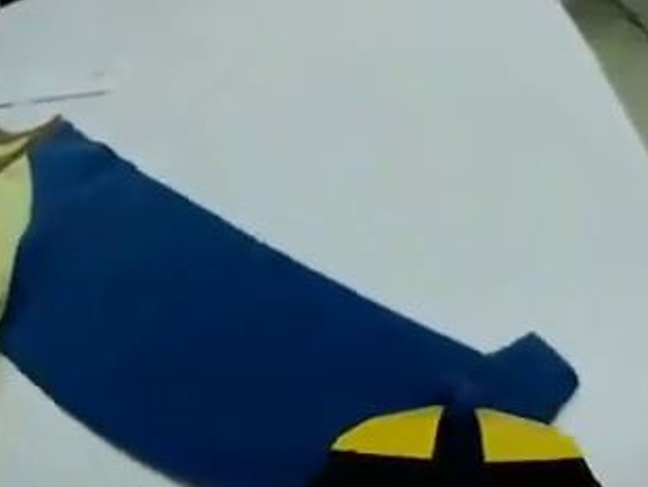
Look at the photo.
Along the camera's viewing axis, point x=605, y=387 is 15 centimetres out.
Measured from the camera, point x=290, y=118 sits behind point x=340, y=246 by 8 centimetres.
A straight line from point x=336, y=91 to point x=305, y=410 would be 23 centimetres long.
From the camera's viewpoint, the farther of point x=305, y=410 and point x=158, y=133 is point x=158, y=133.
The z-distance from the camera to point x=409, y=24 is 38 centimetres.
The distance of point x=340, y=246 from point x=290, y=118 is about 12 centimetres.
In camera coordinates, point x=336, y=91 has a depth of 31 centimetres.
